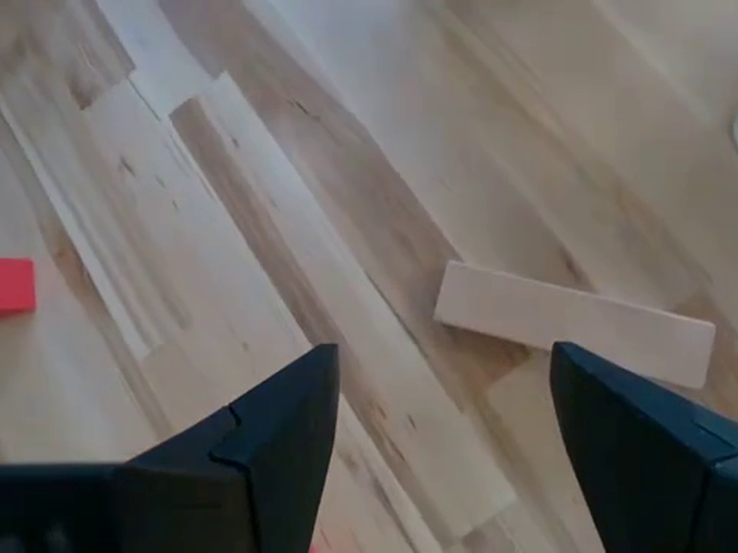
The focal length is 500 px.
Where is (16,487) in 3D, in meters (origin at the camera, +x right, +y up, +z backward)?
(-0.025, -0.015, -0.037)

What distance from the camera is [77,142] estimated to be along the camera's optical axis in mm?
310

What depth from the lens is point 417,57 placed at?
26.8 cm

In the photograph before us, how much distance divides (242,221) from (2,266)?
13.9 centimetres

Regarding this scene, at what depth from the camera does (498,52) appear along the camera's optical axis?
0.258 metres

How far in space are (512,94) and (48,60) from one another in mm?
287

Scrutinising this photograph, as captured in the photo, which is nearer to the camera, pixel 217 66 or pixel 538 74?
pixel 538 74

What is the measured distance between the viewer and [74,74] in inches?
12.54

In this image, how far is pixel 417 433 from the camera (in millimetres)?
240

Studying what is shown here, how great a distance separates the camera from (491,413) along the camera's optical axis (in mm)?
234

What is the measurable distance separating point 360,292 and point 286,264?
4.3cm

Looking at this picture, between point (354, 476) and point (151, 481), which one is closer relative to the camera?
point (151, 481)

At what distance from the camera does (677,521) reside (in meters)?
0.062

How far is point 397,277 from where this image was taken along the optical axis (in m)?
0.253

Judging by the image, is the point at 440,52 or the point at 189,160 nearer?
the point at 440,52

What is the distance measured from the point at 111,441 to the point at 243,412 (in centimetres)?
24.5

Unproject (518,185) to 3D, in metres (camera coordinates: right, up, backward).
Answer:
(0.076, 0.046, -0.246)

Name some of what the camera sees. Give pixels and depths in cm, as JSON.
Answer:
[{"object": "flat tan plank", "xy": [575, 321], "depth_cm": 23.0}]
